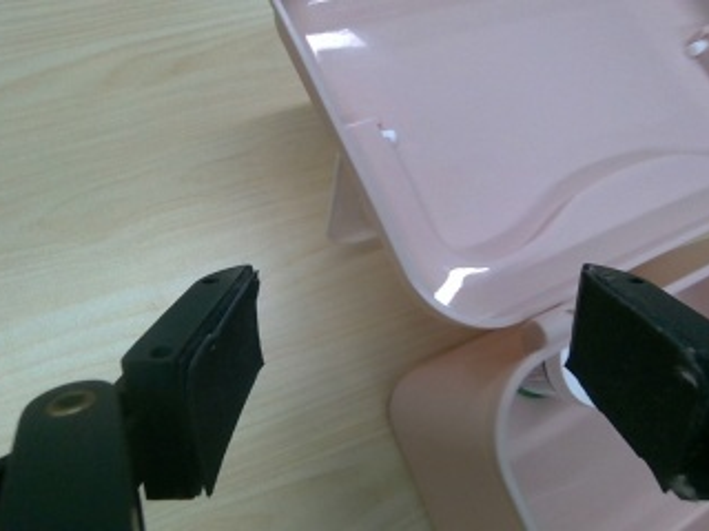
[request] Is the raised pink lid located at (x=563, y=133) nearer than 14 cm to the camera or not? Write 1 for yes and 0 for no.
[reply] 0
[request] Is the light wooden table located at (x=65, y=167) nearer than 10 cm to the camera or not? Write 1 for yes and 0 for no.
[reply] 0
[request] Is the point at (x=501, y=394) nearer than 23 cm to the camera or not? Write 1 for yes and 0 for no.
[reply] 1
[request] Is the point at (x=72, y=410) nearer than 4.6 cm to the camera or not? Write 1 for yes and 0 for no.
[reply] 0
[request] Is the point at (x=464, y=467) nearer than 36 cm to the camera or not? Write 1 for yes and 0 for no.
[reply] 1
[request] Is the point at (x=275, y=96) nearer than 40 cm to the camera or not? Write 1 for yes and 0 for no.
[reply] 1
